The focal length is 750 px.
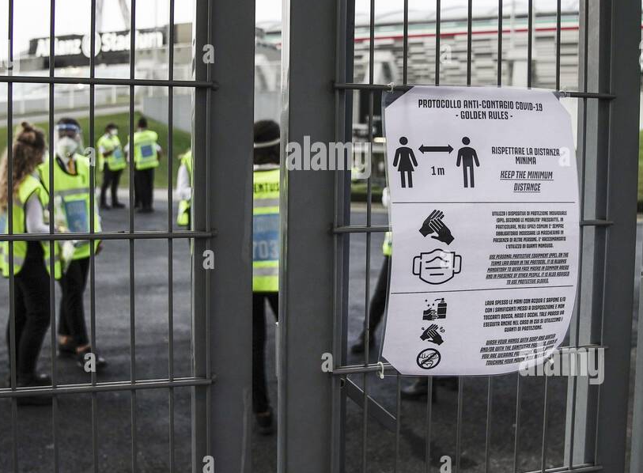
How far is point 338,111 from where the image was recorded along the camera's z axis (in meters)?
2.26

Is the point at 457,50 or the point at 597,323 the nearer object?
the point at 597,323

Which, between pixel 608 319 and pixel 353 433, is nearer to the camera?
pixel 608 319

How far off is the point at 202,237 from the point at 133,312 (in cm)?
29

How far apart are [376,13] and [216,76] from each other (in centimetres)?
58

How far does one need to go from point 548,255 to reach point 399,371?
64 centimetres

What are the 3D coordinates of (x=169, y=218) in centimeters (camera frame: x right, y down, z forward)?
(-46, -6, 230)

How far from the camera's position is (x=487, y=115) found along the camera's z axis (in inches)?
94.6

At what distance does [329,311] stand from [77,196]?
151 inches

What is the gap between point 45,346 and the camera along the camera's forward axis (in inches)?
285

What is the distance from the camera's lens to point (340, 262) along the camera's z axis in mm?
2320

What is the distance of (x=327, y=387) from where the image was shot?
2.34 m

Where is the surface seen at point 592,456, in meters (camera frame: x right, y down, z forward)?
(0.96, 0.77, 2.69)

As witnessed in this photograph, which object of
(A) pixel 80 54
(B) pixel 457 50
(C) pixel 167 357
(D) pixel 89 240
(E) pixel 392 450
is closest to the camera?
(D) pixel 89 240

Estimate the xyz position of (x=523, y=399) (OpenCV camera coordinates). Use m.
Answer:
(1.58, 1.27, 5.97)

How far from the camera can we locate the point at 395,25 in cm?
329

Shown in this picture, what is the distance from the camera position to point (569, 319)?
8.40 feet

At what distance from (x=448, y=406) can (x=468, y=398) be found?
0.28m

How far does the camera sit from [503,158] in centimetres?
243

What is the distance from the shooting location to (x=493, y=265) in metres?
2.45

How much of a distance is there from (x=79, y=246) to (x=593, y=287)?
3.87 m

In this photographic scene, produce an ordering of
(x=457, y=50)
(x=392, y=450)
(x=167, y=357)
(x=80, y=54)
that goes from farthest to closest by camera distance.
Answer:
(x=457, y=50) → (x=167, y=357) → (x=392, y=450) → (x=80, y=54)

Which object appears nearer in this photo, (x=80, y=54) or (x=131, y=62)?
(x=131, y=62)
